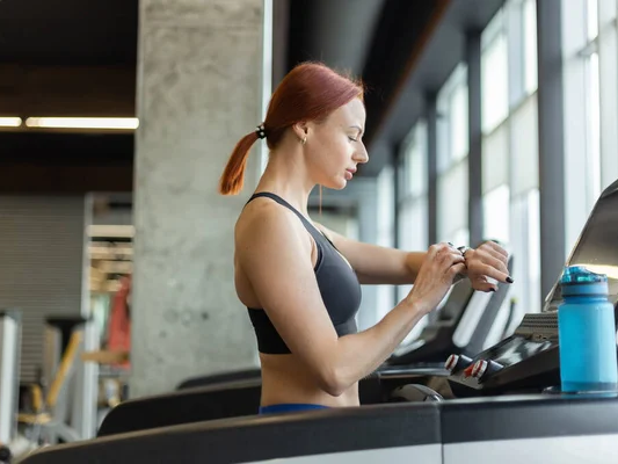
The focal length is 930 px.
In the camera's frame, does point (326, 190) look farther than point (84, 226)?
Yes

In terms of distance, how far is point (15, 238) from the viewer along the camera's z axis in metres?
11.0

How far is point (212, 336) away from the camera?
11.8 feet

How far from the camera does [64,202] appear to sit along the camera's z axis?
11.3 meters

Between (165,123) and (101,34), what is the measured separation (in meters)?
4.17

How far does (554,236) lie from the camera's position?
4621 millimetres

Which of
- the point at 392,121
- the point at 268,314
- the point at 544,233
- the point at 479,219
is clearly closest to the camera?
the point at 268,314

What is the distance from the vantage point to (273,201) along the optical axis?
60.7 inches

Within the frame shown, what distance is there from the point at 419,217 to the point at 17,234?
15.6ft

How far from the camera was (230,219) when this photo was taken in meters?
3.67

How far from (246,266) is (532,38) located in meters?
4.30

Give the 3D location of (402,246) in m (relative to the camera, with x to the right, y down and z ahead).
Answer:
(1.08, 0.17, 10.70)

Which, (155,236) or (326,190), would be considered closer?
(155,236)

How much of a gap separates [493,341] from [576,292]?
4.20 meters

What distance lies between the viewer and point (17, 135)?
10084 mm

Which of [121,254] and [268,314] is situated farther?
[121,254]

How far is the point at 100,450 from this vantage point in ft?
4.01

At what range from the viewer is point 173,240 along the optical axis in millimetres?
3621

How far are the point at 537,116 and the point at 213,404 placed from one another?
10.4 ft

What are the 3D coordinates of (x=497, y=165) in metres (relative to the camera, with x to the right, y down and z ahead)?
(1.24, -0.44, 6.15)

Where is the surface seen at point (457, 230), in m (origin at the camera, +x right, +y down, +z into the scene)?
(1.23, -0.01, 7.73)

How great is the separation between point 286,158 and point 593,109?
325 cm

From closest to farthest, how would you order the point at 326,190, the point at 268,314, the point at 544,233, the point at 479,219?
the point at 268,314, the point at 544,233, the point at 479,219, the point at 326,190
